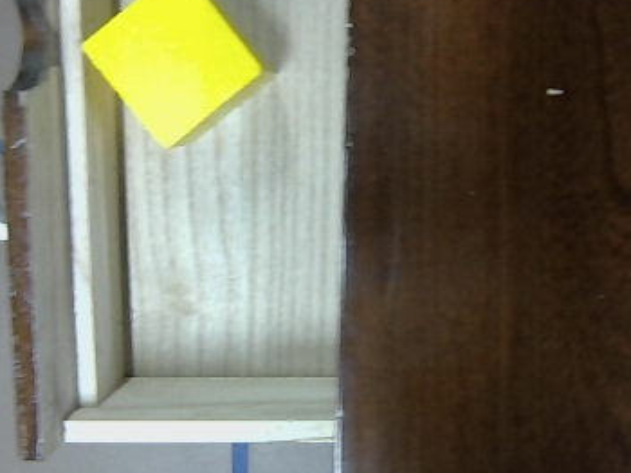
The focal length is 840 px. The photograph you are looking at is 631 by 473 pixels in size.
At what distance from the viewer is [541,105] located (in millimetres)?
280

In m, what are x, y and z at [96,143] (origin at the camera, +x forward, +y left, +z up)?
(0.350, 0.090, 0.038)

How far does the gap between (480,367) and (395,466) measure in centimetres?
4.8

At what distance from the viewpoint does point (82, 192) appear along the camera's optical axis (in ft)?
1.124

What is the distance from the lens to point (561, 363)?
0.970ft

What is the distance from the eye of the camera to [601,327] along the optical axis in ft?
0.960

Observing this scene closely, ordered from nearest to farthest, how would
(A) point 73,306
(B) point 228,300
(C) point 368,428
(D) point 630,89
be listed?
(D) point 630,89 < (C) point 368,428 < (A) point 73,306 < (B) point 228,300

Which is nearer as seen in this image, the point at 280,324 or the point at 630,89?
the point at 630,89

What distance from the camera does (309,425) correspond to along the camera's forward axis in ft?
1.116

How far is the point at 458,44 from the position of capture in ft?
0.909

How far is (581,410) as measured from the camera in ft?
0.979

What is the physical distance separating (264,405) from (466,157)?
5.59 inches

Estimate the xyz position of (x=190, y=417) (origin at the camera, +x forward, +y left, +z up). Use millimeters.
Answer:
(346, 51, -74)

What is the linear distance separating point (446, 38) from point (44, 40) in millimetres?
151

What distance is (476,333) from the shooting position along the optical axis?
294 millimetres

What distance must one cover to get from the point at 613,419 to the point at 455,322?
70 millimetres

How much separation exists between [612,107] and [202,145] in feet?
0.587

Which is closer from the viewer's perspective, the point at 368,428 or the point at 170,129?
the point at 368,428

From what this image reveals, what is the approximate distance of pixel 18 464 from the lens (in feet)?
1.776

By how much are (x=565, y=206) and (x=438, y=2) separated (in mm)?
82

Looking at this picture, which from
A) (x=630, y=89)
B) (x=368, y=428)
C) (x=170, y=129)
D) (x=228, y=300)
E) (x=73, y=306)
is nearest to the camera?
(x=630, y=89)

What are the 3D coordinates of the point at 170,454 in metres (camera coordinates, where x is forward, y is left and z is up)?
(0.536, 0.091, -0.136)

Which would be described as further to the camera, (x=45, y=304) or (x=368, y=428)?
(x=45, y=304)
